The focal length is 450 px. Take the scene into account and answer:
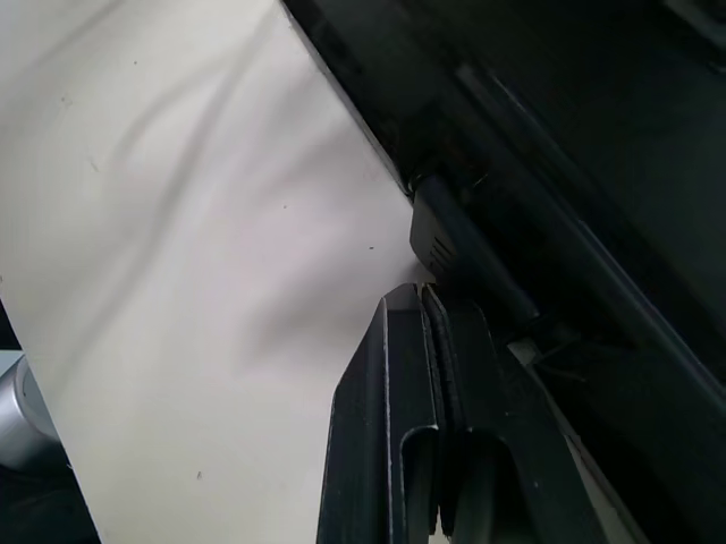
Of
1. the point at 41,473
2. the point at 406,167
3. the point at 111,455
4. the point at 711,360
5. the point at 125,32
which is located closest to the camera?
the point at 711,360

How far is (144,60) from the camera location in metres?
0.166

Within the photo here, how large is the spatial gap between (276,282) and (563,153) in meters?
0.080

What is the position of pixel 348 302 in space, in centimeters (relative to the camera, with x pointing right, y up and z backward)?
(-0.2, -0.8, -11.6)

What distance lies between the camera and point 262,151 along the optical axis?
0.139 m

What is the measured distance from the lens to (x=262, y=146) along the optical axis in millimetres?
139

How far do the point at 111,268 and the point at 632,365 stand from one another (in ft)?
0.474

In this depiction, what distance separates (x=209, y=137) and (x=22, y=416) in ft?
0.746

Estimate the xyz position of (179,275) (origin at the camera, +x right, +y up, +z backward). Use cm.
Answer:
(-5.4, -0.1, -13.5)

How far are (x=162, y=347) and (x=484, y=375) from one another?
0.329 ft

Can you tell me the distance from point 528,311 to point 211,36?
0.491 feet

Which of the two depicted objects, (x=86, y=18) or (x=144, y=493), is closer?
(x=144, y=493)

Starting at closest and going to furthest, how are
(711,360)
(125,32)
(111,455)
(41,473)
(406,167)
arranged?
(711,360) → (406,167) → (111,455) → (125,32) → (41,473)

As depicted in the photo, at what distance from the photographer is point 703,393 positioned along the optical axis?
0.060 meters

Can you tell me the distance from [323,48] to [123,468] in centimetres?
12.4

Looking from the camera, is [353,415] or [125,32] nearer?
[353,415]

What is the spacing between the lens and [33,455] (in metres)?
0.263

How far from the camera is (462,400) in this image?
0.199 ft

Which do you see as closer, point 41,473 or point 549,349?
point 549,349

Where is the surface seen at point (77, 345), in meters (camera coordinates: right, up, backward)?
(-0.088, -0.023, -0.140)

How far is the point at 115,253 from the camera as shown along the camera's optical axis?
0.145 metres

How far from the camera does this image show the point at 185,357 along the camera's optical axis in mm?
127

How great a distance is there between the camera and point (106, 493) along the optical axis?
123 millimetres
